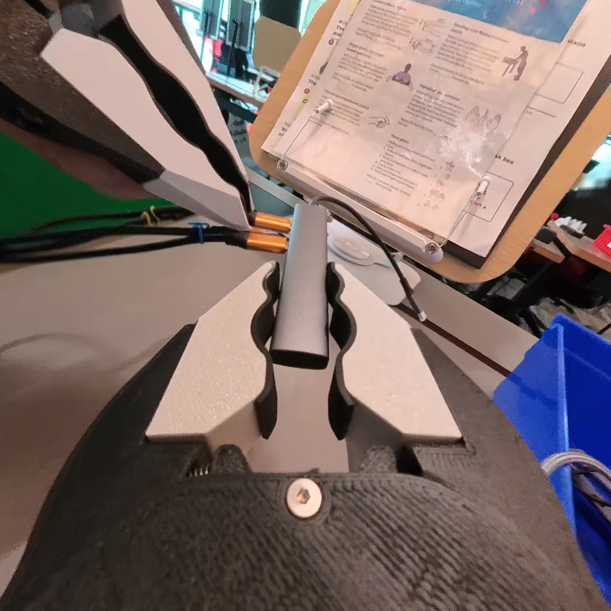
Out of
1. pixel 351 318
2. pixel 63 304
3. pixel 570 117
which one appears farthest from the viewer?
pixel 570 117

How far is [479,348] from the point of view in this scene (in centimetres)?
39.0

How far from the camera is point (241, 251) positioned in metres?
0.364

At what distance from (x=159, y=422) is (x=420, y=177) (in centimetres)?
33.5

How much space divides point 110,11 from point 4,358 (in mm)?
193

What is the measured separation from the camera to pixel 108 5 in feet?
0.312

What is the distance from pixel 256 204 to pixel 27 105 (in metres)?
0.437

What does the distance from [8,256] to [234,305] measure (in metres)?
0.254

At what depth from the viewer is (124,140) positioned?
0.093 m

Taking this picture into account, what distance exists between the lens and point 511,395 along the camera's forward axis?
0.867 feet

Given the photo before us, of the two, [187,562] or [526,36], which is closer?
[187,562]

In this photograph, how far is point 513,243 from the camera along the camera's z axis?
0.297 meters

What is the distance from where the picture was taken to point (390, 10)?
12.52 inches

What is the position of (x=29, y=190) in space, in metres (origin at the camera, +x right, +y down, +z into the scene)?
(-0.207, -0.087, 0.215)

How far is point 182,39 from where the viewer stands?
11.7cm

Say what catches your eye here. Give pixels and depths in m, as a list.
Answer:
- hub [304,283]: 0.127 m

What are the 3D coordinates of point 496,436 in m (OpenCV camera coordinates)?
(0.041, 0.028, 0.065)

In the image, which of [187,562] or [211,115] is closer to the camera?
[187,562]
